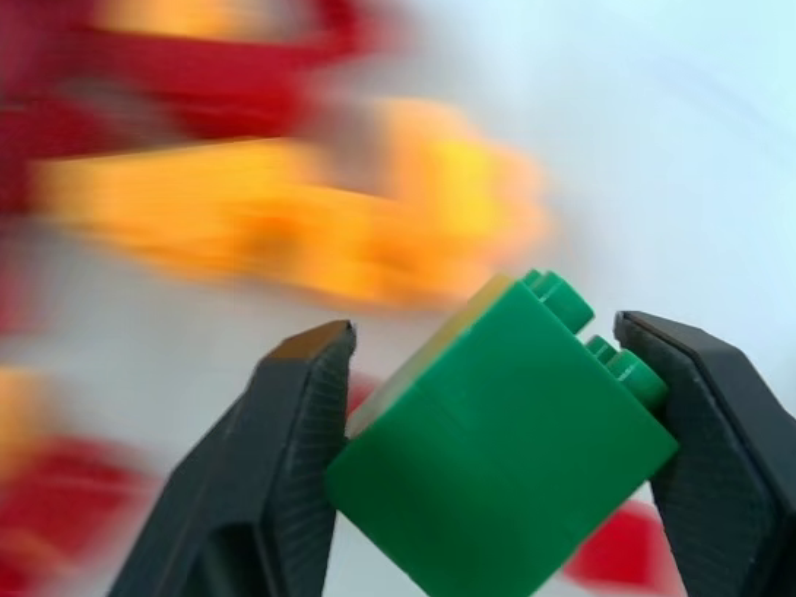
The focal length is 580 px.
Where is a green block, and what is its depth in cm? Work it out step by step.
Pixel: (511, 434)
Edges: (389, 556), (607, 343)
Size in pixels = √((607 - 389)² + (556 - 343)²) = 305 px
Actual size ≈ 4.4 cm
Distance from the camera = focal length · actual size / size in pixels = 580 · 4.4 / 305 = 8.4 cm
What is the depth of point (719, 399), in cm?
7.1
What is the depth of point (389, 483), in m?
0.080
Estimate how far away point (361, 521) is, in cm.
8.1
